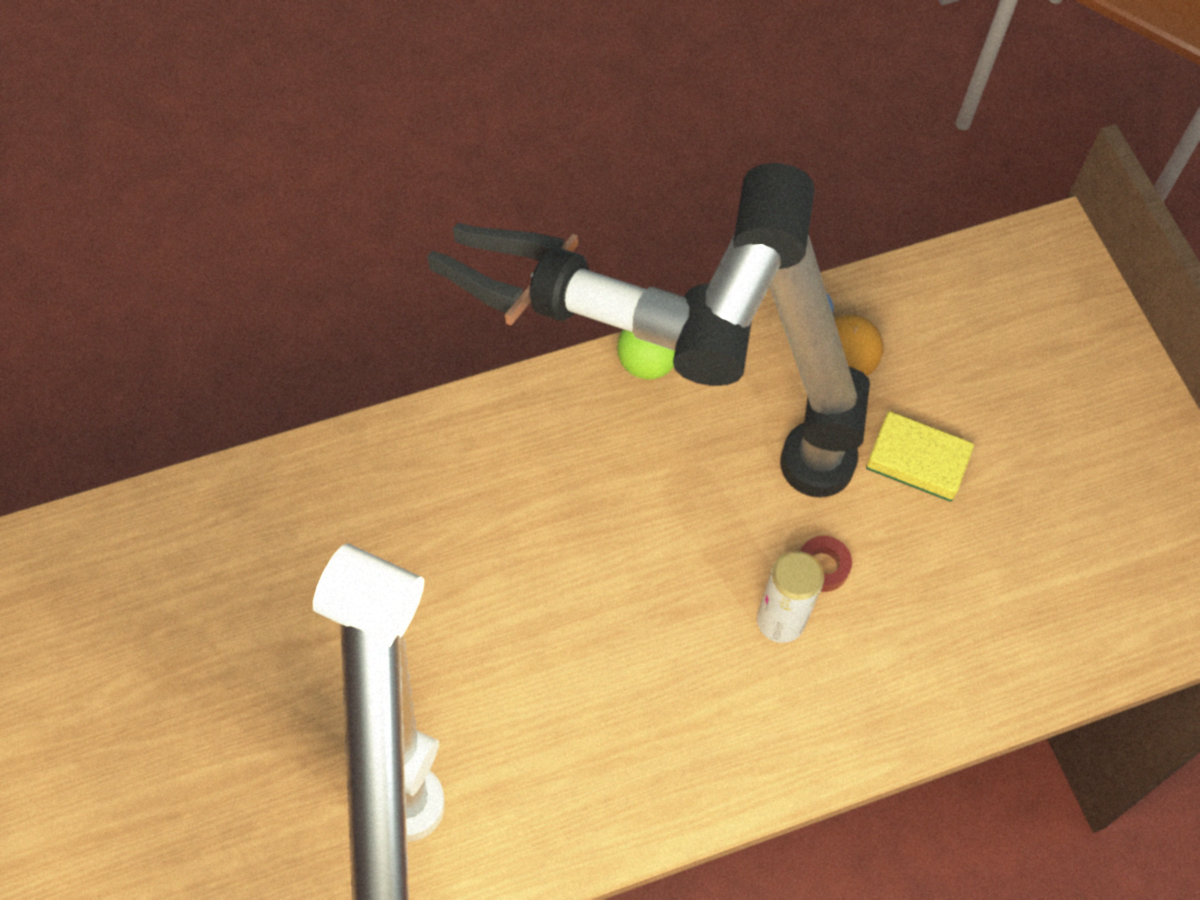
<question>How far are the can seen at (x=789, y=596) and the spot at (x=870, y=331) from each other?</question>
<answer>0.37 metres.</answer>
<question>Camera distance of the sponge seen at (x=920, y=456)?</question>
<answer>1.89 metres.</answer>
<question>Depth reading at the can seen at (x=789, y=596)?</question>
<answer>1.70 metres.</answer>
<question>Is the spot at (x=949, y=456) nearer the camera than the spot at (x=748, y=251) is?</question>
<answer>No.</answer>
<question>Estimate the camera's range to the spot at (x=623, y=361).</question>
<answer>1.92 metres.</answer>
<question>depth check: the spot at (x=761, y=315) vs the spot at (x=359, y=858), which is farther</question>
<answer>The spot at (x=761, y=315).</answer>
